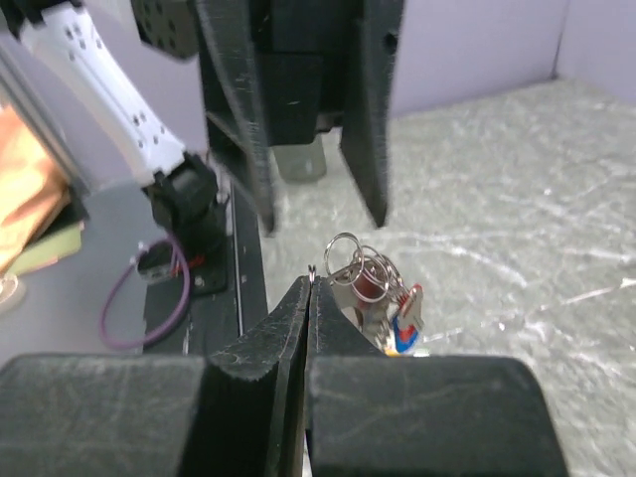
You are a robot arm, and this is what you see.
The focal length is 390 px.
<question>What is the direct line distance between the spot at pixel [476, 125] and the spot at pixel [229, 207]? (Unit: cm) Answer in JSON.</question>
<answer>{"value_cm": 48.5}</answer>
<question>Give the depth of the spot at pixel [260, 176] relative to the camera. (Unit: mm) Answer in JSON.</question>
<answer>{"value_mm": 158}</answer>
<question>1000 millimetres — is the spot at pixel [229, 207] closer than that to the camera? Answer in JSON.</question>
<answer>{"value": true}</answer>
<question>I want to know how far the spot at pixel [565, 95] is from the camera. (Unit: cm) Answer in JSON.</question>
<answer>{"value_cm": 76.9}</answer>
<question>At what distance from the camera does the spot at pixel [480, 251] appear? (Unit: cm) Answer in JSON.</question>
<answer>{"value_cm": 51.1}</answer>
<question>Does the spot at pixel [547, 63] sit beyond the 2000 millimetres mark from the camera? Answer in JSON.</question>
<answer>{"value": false}</answer>
